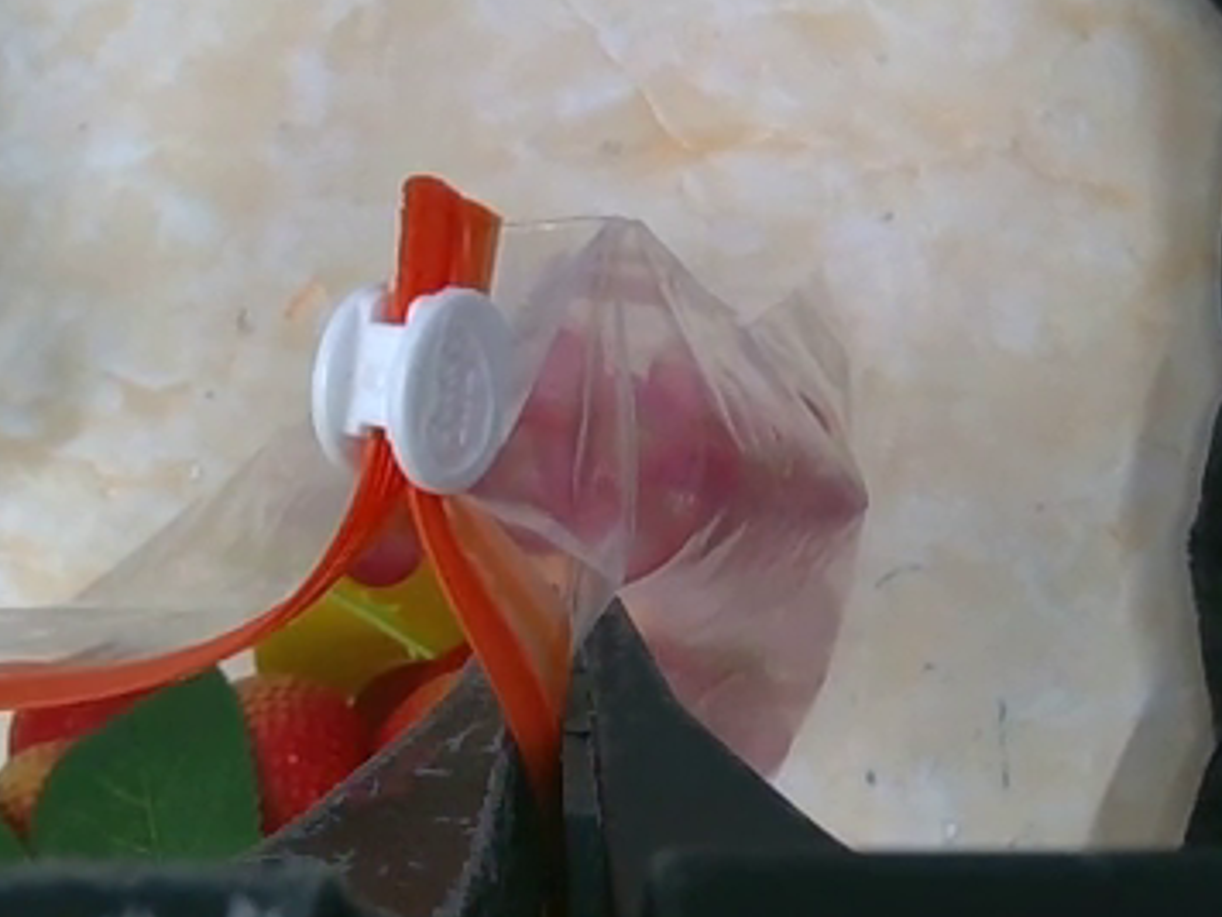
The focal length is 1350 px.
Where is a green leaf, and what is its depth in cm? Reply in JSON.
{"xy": [163, 788], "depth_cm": 22.3}
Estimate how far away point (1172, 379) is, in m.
0.399
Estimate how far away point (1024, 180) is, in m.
0.411
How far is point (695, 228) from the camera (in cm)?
40.9
